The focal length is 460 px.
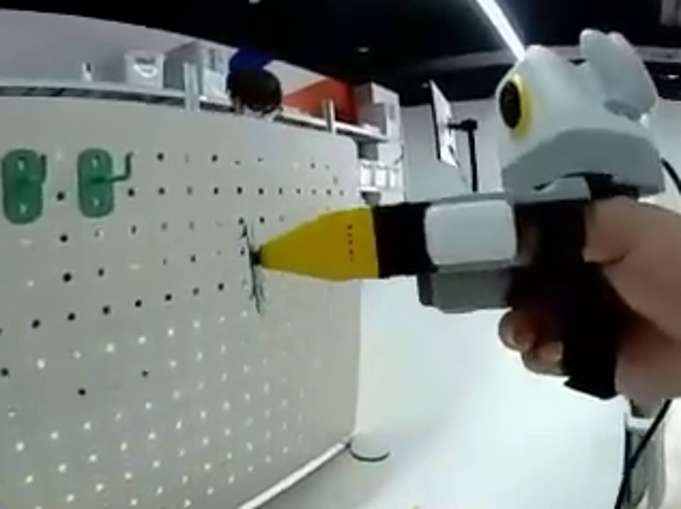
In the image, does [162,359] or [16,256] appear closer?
[16,256]

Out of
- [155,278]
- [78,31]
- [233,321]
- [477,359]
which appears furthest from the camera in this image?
[78,31]

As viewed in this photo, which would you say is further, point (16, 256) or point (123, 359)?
point (123, 359)

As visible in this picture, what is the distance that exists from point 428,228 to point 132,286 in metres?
0.214

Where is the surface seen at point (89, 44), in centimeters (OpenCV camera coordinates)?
(-156.6, -149.3, 249.8)

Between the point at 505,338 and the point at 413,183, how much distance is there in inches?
210.77

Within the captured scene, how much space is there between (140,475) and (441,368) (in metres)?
0.640

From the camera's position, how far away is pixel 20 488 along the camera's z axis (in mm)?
207

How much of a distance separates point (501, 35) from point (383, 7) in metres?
1.056

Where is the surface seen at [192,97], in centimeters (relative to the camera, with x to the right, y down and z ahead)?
(-81.2, -93.5, 245.1)

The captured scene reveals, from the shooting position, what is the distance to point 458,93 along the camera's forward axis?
17.709ft

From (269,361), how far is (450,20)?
444.2 centimetres

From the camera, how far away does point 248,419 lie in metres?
0.388

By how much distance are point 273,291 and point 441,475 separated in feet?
0.945

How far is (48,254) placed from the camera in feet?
0.763

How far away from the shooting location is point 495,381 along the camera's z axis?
0.763 metres

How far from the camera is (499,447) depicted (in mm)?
529

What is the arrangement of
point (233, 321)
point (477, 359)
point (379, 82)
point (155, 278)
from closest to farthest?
1. point (155, 278)
2. point (233, 321)
3. point (477, 359)
4. point (379, 82)

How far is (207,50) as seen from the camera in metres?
2.679

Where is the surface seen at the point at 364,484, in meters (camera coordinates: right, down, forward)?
(0.036, 0.246, 0.454)

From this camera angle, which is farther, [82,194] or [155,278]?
[155,278]

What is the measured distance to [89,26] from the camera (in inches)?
98.12

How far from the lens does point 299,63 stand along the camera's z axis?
14.197 feet
